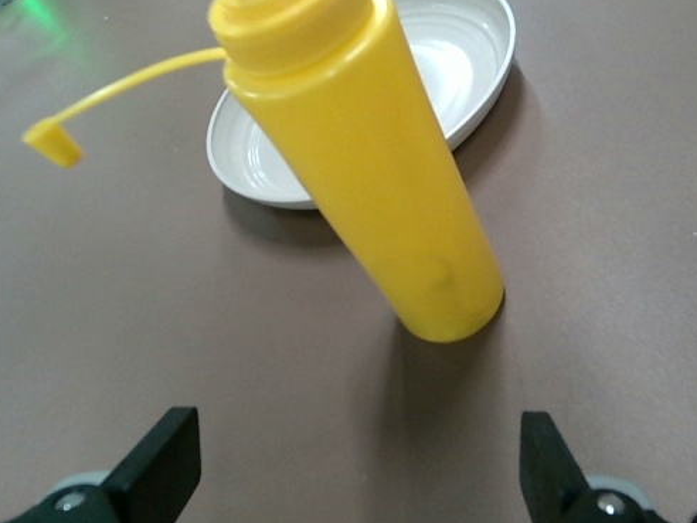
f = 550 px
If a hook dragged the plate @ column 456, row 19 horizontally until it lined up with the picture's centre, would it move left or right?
Left.
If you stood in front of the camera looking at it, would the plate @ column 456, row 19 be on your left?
Yes.
